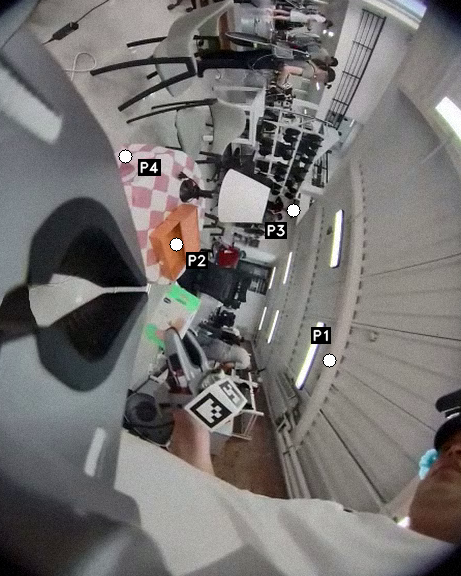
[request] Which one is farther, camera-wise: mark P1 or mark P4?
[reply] mark P1
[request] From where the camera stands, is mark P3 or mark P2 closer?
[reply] mark P2
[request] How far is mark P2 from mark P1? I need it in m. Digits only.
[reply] 2.68
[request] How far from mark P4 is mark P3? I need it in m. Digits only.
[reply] 5.76
